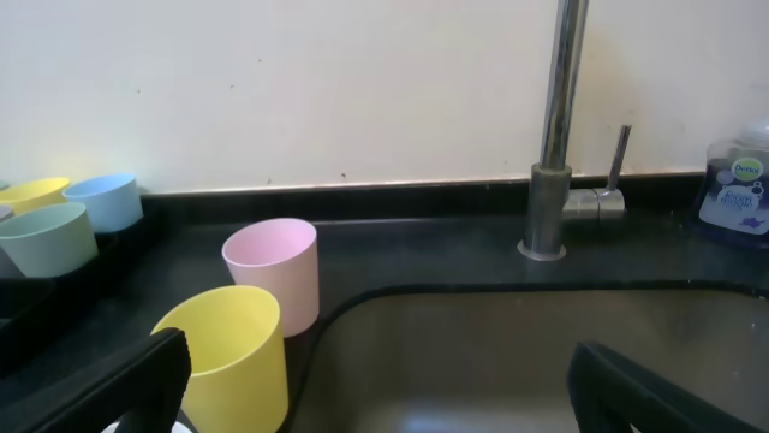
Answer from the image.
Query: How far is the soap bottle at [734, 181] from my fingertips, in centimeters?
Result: That's about 44.8 centimeters.
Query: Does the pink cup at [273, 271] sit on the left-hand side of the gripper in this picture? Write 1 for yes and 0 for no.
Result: 1
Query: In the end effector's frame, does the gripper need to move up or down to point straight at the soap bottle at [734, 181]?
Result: Move down.
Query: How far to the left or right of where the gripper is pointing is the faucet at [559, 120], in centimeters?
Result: 14.9 centimeters right.
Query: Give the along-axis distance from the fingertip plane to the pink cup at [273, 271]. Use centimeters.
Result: Approximately 15.7 centimeters.
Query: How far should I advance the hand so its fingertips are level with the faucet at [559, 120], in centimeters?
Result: Looks like 27.2 centimeters.
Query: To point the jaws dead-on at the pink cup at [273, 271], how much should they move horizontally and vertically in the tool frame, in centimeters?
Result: It's 8.2 centimeters left and 9.2 centimeters down in the gripper's frame.
